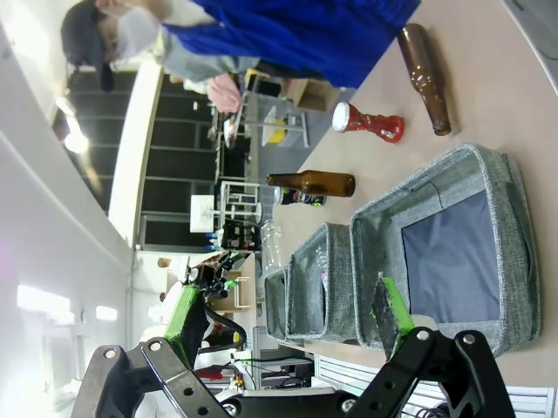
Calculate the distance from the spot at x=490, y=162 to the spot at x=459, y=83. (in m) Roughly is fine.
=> 0.17m
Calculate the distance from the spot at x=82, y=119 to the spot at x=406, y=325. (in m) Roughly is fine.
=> 5.57m
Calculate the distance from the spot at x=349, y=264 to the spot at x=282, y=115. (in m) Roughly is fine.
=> 2.97m
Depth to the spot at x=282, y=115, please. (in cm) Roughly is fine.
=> 329cm
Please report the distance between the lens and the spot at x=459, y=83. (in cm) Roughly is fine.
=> 37cm
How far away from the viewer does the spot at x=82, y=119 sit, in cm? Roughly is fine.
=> 434cm
